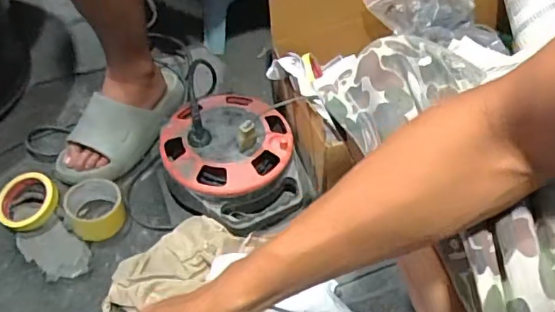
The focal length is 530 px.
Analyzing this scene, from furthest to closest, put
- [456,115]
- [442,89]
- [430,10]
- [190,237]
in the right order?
1. [430,10]
2. [190,237]
3. [442,89]
4. [456,115]

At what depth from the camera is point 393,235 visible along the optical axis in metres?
0.366

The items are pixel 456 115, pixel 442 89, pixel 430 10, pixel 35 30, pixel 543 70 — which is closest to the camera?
pixel 543 70

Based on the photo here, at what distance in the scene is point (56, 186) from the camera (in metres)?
0.865

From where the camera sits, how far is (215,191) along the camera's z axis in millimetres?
772

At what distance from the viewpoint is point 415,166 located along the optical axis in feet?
1.138

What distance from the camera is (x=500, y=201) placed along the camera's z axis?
35.0 centimetres

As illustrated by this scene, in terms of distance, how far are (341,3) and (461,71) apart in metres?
0.480

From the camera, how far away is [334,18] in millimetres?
907

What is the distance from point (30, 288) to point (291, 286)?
534mm

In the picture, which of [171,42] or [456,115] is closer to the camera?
[456,115]

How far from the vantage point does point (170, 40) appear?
3.456 feet

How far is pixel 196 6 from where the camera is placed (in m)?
1.227

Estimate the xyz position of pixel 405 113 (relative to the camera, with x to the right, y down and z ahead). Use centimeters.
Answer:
(10.9, -3.6, 44.9)

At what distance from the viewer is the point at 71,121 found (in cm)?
102.4

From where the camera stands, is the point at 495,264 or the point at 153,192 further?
the point at 153,192

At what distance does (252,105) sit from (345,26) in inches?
8.62

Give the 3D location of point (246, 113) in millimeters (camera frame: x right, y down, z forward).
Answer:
(-49, -67, 841)

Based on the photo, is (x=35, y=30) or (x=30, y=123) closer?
(x=30, y=123)

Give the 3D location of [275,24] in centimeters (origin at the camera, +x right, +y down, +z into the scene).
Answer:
(-0.4, -21.7, 87.6)

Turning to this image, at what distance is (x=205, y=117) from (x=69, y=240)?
0.923 ft

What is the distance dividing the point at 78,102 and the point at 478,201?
0.861 meters

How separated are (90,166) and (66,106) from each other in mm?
209
